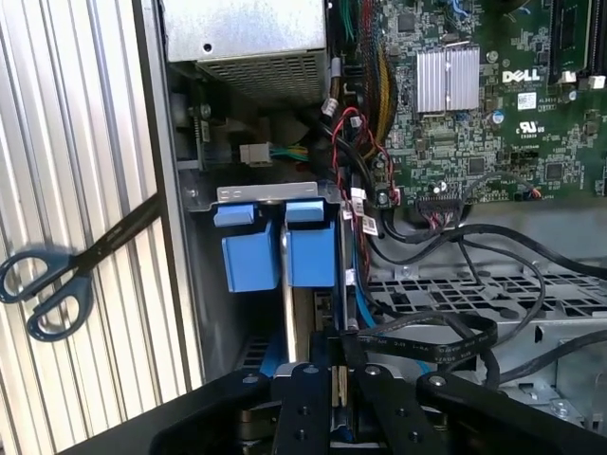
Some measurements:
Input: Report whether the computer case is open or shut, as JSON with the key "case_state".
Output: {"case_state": "open"}
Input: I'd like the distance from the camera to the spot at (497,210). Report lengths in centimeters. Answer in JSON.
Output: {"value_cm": 31}
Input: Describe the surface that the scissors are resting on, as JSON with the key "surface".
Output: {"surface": "ridged, silvery metal-looking slats"}
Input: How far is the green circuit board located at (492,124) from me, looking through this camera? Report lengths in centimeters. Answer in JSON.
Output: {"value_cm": 28}
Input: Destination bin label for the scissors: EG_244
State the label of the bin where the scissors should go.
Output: The scissors should go in the bin labelled EG_244.
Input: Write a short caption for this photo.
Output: Gripper inside an open Dell computer
